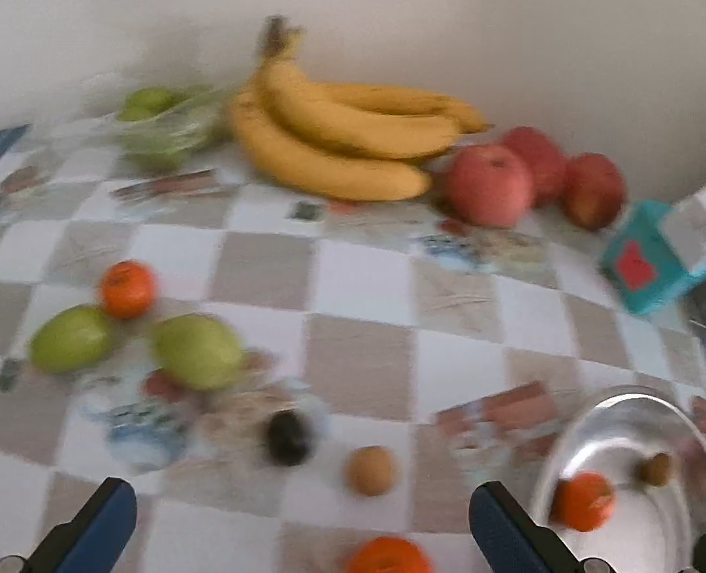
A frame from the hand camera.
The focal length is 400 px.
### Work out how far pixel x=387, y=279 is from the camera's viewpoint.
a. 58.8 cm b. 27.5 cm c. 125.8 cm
b

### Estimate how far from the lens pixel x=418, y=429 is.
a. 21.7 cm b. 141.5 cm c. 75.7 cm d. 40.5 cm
a

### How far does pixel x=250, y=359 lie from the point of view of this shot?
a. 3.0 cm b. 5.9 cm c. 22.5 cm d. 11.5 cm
c

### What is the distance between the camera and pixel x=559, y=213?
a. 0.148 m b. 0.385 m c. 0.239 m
b

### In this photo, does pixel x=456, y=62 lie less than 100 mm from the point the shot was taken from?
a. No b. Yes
a

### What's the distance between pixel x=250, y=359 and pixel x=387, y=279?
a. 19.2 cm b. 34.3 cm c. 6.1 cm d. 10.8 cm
d

